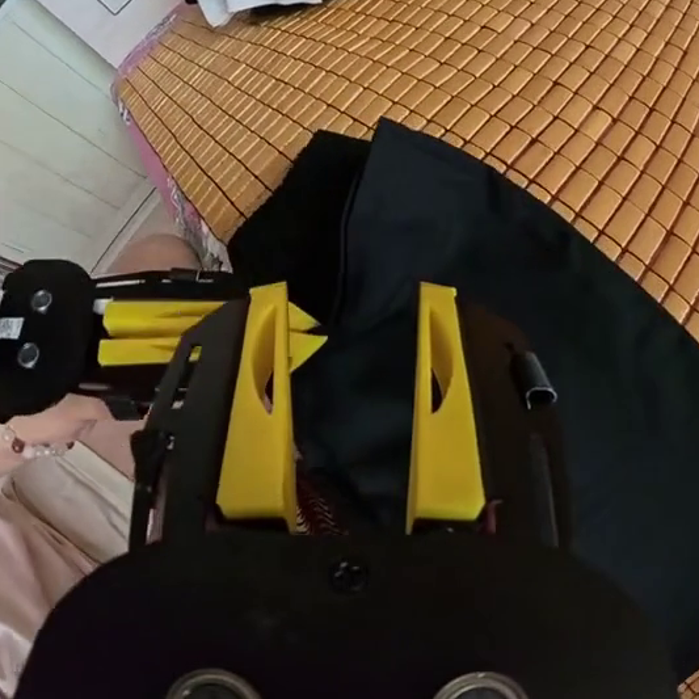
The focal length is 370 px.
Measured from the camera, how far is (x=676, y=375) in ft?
0.553

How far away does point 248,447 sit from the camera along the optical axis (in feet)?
0.235

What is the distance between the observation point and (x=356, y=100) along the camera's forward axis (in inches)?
11.26

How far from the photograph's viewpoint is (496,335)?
3.66 inches

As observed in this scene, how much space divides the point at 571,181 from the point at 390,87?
181mm

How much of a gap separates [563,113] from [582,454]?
0.247 meters

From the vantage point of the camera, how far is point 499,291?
0.216 meters

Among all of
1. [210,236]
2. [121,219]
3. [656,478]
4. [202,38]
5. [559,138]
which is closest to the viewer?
[656,478]

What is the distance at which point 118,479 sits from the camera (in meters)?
0.245

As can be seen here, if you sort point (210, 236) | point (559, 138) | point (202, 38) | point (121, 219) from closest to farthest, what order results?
point (559, 138) < point (210, 236) < point (202, 38) < point (121, 219)

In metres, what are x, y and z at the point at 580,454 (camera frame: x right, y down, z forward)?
(0.131, 0.065, 0.186)

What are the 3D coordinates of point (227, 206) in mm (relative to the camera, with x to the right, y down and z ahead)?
(-119, -135, 324)

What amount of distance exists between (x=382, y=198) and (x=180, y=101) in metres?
0.401

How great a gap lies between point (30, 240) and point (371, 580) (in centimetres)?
139.4

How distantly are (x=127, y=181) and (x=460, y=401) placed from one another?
129.4cm

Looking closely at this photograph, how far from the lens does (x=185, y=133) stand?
0.384 metres

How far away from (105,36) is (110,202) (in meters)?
0.584

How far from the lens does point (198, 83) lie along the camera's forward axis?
0.402 meters

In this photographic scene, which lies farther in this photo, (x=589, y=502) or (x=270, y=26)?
(x=270, y=26)

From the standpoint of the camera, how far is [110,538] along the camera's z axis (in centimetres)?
22.4

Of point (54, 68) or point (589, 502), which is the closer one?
point (589, 502)

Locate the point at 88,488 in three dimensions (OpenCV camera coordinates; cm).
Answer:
(-19.5, 11.3, 23.2)

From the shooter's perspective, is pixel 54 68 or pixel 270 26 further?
pixel 54 68
